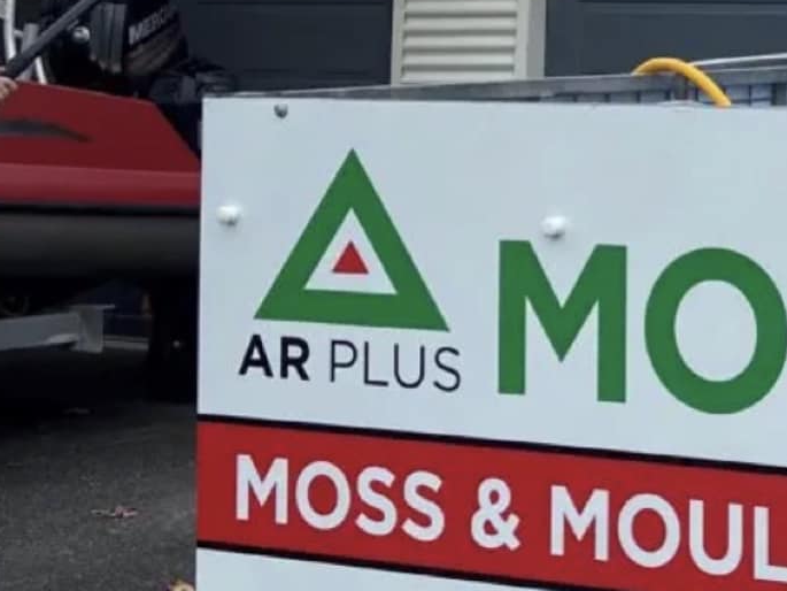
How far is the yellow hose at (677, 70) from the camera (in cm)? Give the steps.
Edges: (634, 67), (731, 104)
True size ≈ 14.9 cm
Apparent size = √((731 − 634)² + (104 − 67)²) = 104 px
Focal length ≈ 2110 px
Distance = focal length × true size / apparent size = 2110 × 14.9 / 104 = 302.3 cm
